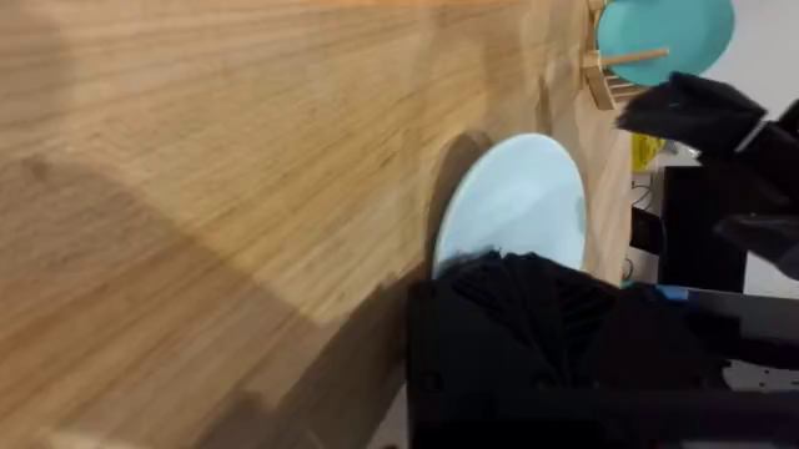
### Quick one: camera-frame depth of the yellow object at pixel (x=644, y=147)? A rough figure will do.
~1954 millimeters.

